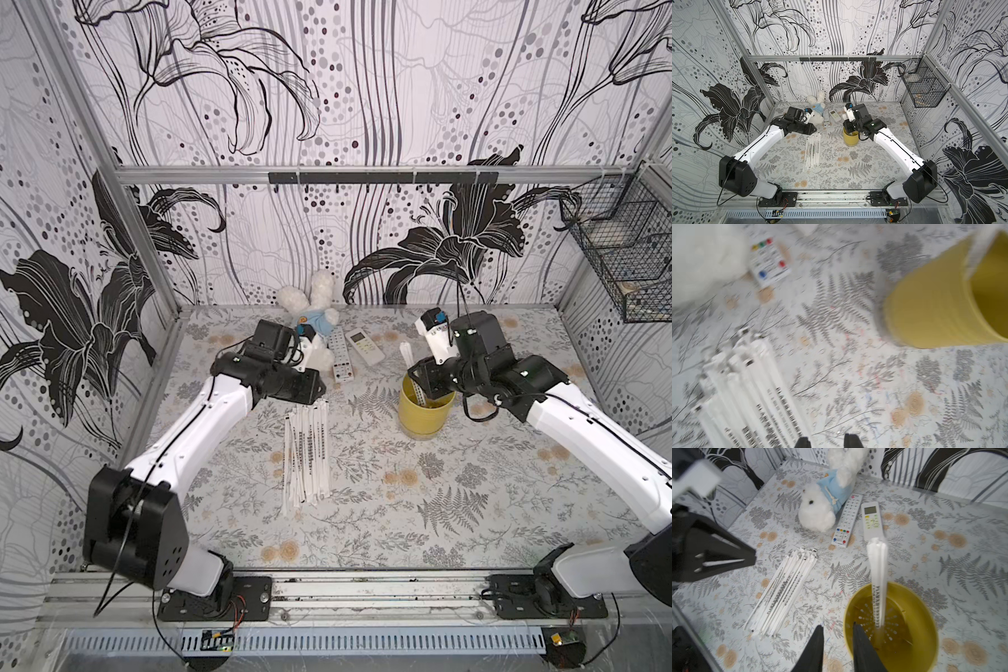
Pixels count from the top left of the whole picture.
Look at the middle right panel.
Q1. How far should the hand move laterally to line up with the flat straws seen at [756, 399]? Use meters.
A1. left: 0.085 m

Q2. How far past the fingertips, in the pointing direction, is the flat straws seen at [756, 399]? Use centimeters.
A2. 11.4 cm

